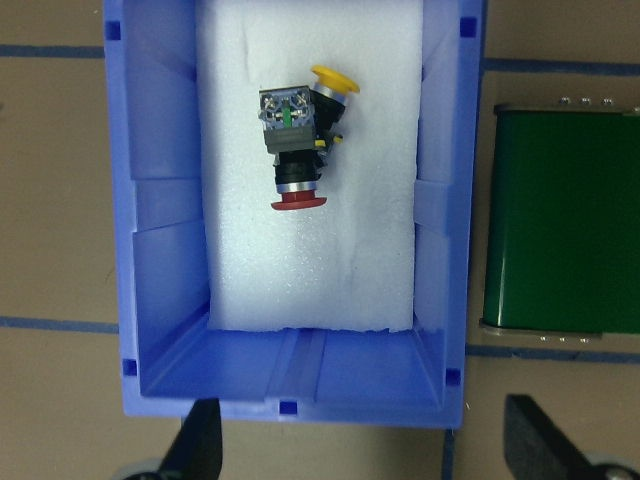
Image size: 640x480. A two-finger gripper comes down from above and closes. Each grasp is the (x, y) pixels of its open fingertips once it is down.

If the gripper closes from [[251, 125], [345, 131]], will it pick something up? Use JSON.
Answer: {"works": true}

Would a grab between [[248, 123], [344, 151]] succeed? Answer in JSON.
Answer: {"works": true}

